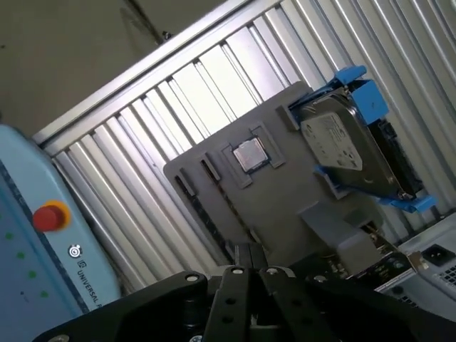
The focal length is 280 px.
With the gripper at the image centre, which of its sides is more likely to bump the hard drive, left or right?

Right

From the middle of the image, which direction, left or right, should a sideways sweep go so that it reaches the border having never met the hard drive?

Left

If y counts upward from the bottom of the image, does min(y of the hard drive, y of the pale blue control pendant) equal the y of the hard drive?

No

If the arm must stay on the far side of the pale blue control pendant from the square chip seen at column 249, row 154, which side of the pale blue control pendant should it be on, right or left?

Left

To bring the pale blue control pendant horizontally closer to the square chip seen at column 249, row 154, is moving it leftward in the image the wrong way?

Yes

